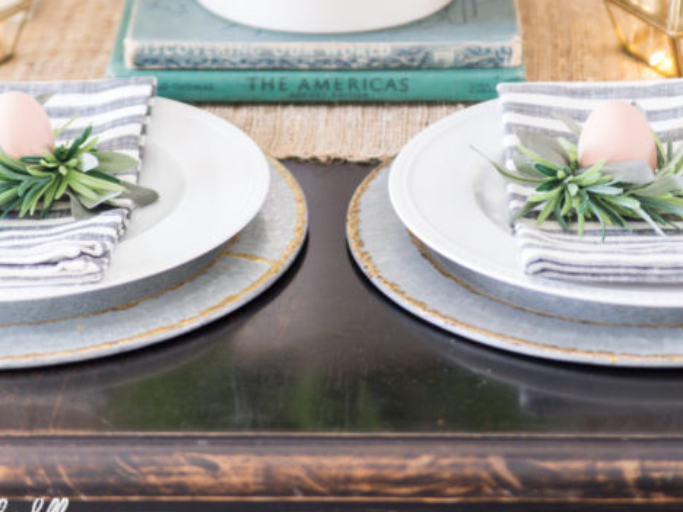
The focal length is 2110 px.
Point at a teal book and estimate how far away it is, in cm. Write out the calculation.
Position in the image: (311, 80)
Endpoints: (107, 69), (521, 78)
Apparent span = sqrt((521 - 107)^2 + (78 - 69)^2) = 414 px
Actual span: about 24.6 cm
Depth = focal length * actual span / apparent span = 2110 * 24.6 / 414 = 125.4 cm
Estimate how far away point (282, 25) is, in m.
1.27
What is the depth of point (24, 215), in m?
1.08
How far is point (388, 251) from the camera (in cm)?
108.6
